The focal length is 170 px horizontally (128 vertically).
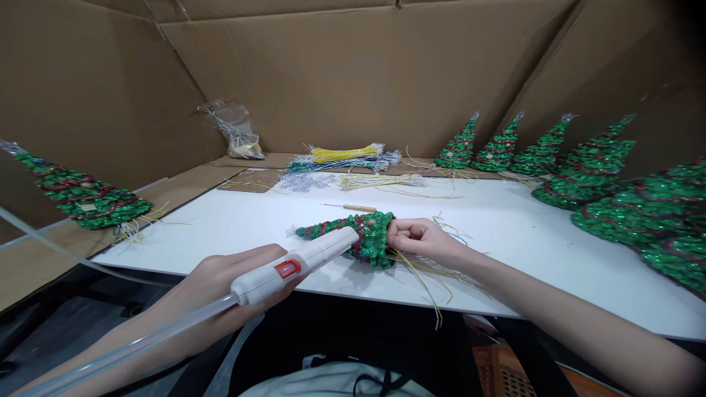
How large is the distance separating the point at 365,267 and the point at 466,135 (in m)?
0.534

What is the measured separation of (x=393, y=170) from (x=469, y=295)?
42.0cm

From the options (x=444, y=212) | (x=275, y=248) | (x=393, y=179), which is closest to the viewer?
(x=275, y=248)

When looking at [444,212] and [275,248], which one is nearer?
[275,248]

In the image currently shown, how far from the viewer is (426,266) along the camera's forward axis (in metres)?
0.249

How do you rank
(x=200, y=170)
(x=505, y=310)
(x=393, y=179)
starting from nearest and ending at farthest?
(x=505, y=310), (x=393, y=179), (x=200, y=170)

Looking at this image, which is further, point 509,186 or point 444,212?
point 509,186

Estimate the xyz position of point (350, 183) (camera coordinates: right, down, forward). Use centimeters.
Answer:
(-0.2, -5.9, 46.3)

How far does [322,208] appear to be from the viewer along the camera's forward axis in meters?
0.379

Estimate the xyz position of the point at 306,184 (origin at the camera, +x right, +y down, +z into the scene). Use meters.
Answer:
(-0.122, -0.054, 0.469)

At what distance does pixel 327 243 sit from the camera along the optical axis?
14.0cm

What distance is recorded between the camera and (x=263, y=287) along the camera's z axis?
0.095 meters

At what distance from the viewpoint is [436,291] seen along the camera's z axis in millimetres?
221

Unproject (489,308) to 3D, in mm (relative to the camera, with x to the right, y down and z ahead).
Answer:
(165, 174, 206)

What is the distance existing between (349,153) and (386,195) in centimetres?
25.1

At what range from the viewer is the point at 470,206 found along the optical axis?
14.87 inches

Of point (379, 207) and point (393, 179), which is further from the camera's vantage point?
point (393, 179)

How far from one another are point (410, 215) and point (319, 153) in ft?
1.277

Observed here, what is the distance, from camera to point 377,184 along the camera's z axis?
18.49 inches

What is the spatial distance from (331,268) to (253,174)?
445 millimetres

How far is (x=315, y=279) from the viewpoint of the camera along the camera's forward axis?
0.790 feet

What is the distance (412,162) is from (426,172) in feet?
0.253

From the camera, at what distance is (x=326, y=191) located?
441mm
